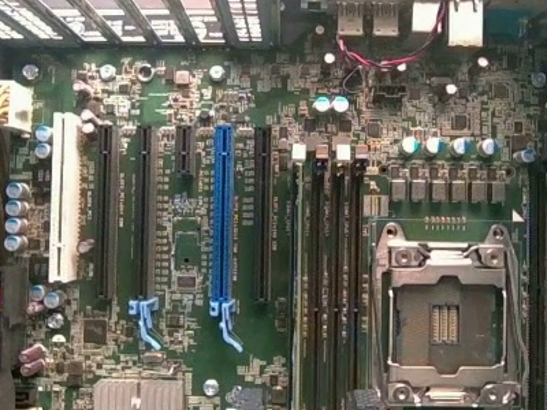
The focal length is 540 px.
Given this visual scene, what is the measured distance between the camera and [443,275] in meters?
0.276

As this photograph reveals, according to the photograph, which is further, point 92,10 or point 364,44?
point 364,44

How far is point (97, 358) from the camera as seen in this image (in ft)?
0.932

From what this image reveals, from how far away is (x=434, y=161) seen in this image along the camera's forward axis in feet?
0.925

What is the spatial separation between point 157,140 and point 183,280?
7.5 cm

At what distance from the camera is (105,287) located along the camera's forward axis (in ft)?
0.898

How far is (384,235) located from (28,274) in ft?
0.613

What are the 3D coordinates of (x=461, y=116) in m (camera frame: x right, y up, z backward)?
(0.099, 0.047, -0.282)

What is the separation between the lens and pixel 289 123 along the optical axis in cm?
28.5

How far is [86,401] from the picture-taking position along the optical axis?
0.284m

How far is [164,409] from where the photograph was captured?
0.277 metres

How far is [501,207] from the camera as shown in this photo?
0.281m

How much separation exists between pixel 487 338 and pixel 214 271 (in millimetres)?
146

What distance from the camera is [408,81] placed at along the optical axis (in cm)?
28.3

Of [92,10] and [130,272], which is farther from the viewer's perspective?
[130,272]

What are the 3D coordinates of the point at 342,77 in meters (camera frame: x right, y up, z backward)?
(0.036, 0.067, -0.283)

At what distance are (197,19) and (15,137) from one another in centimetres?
12.1

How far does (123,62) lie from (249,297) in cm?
14.2

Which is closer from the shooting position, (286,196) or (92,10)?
(92,10)

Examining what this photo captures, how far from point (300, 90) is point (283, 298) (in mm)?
110

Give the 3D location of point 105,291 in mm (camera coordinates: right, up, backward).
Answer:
(-85, -44, -274)
